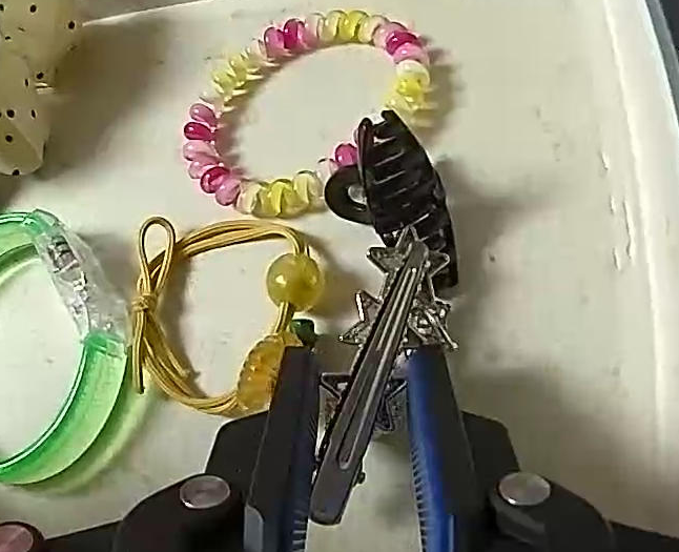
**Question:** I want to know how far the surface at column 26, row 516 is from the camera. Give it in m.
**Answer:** 0.150 meters.

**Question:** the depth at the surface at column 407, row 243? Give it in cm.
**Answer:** 14.0 centimeters.

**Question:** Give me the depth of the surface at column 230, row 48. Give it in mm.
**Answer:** 196 millimeters.

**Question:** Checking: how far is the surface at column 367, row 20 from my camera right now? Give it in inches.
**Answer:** 7.0 inches.

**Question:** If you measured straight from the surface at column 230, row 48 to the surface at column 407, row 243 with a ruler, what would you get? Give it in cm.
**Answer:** 9.9 centimeters.

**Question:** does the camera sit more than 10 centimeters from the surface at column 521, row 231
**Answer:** Yes.

